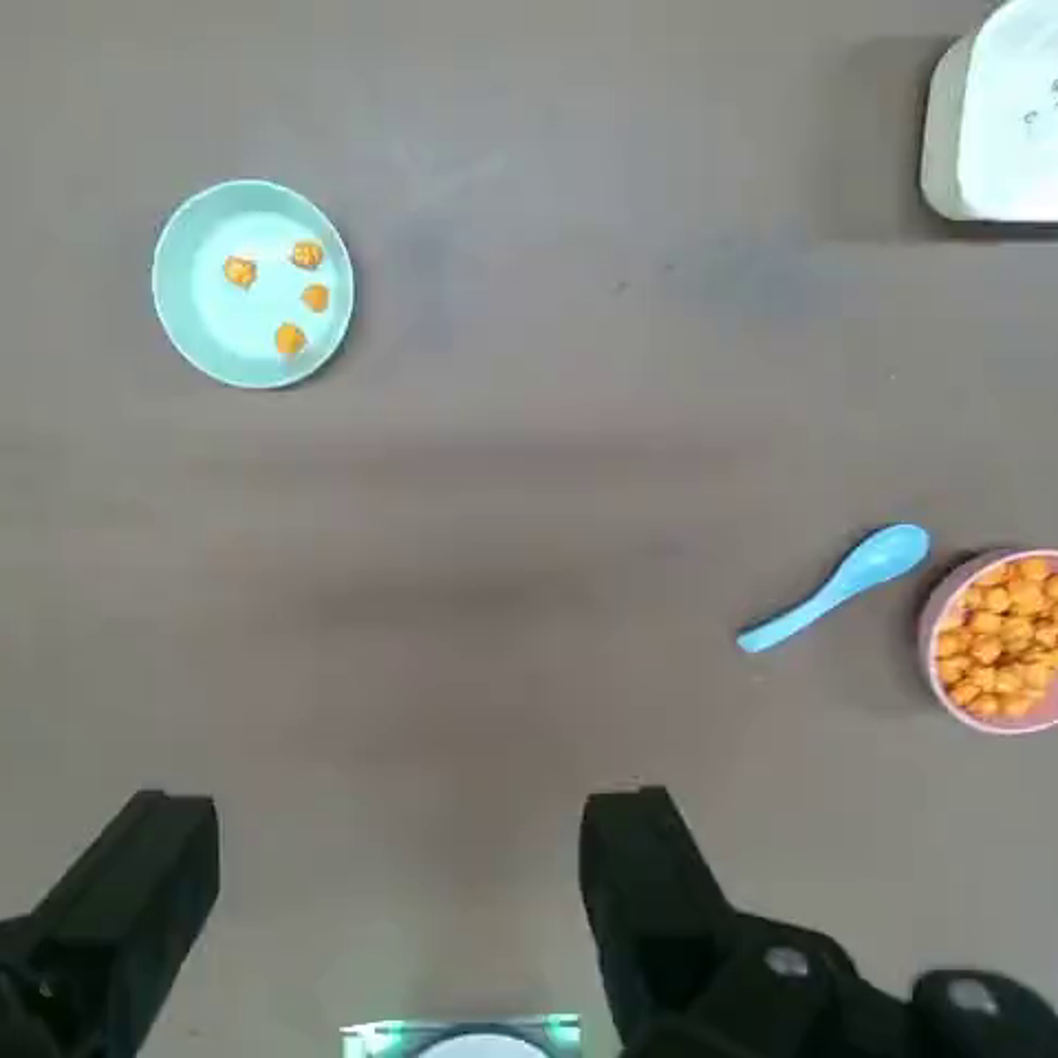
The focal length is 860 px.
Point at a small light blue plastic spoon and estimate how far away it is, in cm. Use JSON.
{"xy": [832, 589], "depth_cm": 61.5}
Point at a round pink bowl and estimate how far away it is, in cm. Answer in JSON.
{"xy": [1021, 640], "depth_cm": 60.2}
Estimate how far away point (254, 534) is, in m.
0.595
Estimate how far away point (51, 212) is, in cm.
53.3
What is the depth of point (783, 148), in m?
0.542
